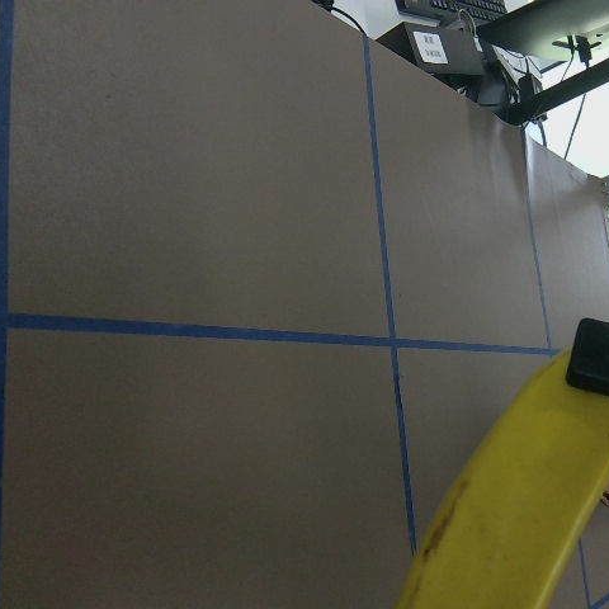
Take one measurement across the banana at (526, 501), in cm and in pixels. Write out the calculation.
True size ~ 3.7 cm
Opposite edges: (464, 470), (582, 529)
Size in the image = sqrt((582 - 464)**2 + (529 - 470)**2) = 132 px
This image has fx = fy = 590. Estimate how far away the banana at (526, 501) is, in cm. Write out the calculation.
Depth = focal length * true size / size in the image = 590 * 3.7 / 132 = 16.5 cm
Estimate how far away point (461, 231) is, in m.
0.83
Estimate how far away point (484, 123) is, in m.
0.95
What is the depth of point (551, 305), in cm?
100.8
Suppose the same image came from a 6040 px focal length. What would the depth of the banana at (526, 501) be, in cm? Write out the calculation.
Depth = focal length * true size / size in the image = 6040 * 3.7 / 132 = 169.3 cm
